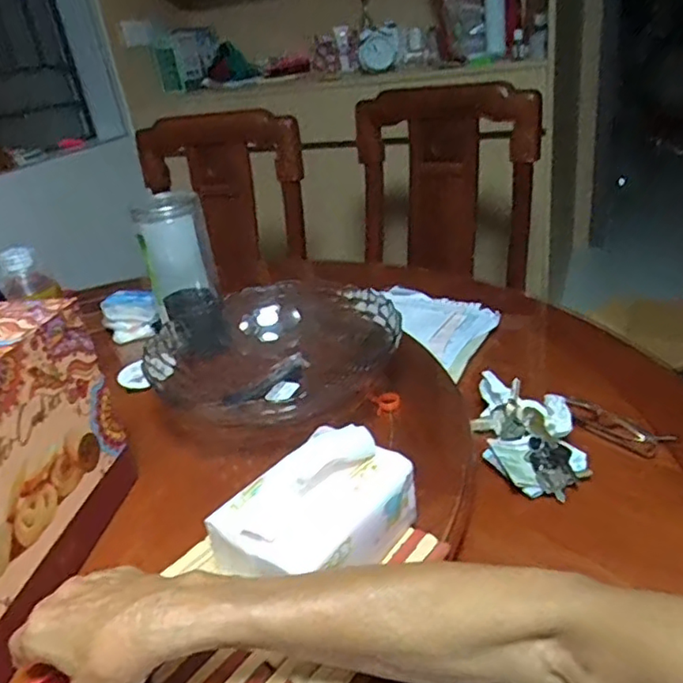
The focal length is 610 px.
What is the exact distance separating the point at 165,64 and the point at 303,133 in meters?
0.649

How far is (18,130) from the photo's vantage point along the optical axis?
2.080 m

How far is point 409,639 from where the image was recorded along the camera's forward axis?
31.0 centimetres

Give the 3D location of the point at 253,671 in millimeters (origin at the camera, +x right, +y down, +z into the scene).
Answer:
(-56, 211, 389)

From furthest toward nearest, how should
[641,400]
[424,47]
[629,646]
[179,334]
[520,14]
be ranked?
[424,47], [520,14], [179,334], [641,400], [629,646]

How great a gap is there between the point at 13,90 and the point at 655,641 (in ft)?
7.903

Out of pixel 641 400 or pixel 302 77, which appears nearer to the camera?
pixel 641 400

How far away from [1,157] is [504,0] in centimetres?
174.8

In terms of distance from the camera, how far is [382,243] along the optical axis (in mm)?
1677

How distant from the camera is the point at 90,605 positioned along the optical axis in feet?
1.132

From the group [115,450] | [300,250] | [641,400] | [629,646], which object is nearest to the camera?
[629,646]

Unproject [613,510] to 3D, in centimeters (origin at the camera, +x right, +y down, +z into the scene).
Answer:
(23.9, 14.8, 53.7)

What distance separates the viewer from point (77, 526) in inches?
19.79

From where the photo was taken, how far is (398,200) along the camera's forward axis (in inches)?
62.70

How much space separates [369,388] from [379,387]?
0.011 metres

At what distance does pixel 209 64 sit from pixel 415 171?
1.432 meters

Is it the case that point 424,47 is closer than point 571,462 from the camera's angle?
No

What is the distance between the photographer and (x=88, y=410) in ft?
1.717

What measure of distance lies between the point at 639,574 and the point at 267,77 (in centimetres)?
240.7

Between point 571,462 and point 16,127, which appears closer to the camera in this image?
point 571,462

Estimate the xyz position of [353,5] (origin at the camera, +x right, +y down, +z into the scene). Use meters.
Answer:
(0.050, -1.370, 2.491)

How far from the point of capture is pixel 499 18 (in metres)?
2.066

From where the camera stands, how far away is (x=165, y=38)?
8.266 feet
